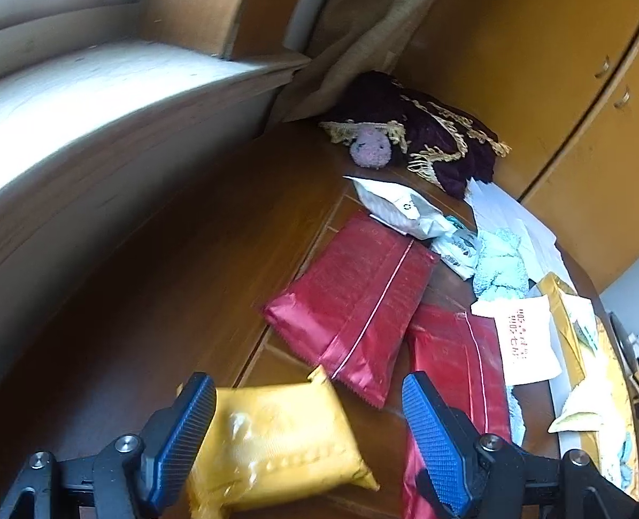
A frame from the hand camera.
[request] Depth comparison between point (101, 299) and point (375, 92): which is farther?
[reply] point (375, 92)
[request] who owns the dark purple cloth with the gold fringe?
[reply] Can't tell who owns it from a photo.
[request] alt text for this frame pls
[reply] A two-jawed gripper with blue pads hovers over assorted soft packs and cloths on a brown wooden surface by a window ledge.
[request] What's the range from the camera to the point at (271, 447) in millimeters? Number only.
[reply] 109
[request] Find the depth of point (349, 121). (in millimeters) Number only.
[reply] 390
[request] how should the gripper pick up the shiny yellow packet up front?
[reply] Close the jaws gently around its sides and lift slowly, since the wrapping looks soft and could crumple or tear.
